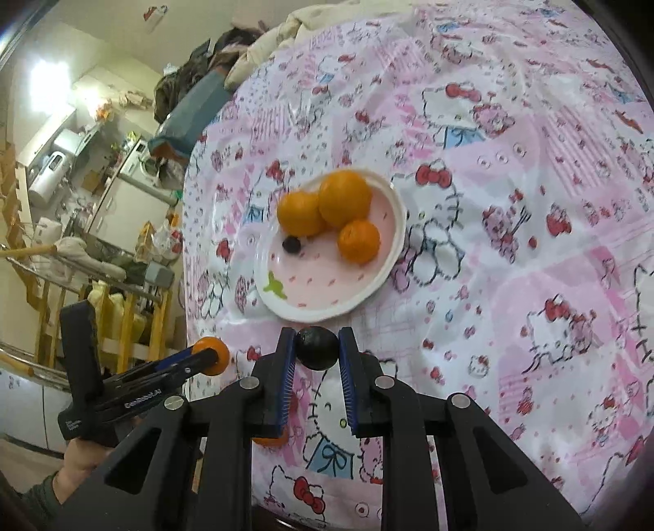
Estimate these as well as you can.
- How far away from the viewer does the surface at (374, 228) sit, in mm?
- It's about 247 millimetres away.
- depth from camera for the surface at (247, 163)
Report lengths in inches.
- 18.5 inches or so.
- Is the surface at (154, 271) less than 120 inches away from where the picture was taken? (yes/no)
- yes
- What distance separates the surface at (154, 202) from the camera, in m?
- Around 2.242 metres.
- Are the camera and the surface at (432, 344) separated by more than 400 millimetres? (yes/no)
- no
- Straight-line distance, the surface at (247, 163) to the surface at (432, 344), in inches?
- I'd say 18.4 inches.
